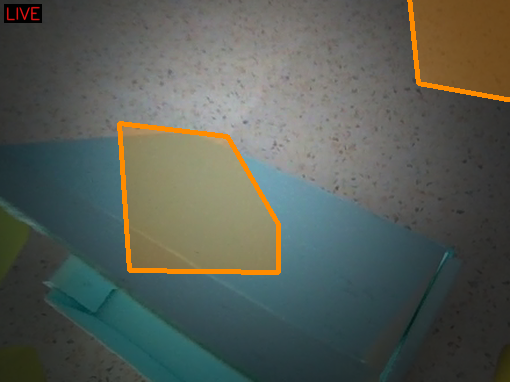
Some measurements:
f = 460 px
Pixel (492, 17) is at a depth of 30 cm.
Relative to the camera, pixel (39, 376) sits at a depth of 9 cm.
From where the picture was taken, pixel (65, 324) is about 24 cm away.
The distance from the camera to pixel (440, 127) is 26 cm.
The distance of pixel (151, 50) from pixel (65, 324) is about 21 cm.
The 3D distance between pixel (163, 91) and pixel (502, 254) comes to 24 cm.
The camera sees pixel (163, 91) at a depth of 32 cm.
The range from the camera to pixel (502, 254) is 22 cm.
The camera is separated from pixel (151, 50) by 35 cm.
